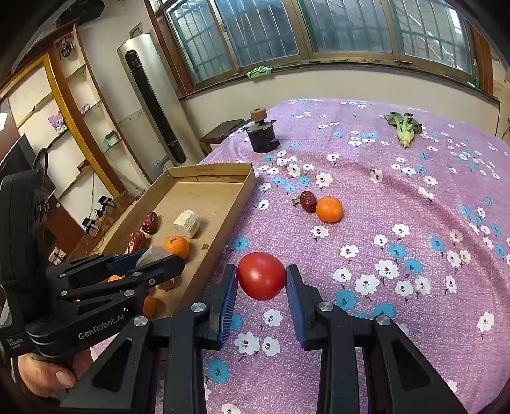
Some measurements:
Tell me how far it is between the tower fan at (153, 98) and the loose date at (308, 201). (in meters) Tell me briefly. Around 1.841 m.
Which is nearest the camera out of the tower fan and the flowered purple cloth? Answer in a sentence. The flowered purple cloth is nearer the lens.
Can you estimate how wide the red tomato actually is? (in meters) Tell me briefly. Close to 0.031 m.
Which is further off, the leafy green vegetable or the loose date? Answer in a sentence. It would be the leafy green vegetable.
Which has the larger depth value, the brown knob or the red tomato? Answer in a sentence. The more distant is the brown knob.
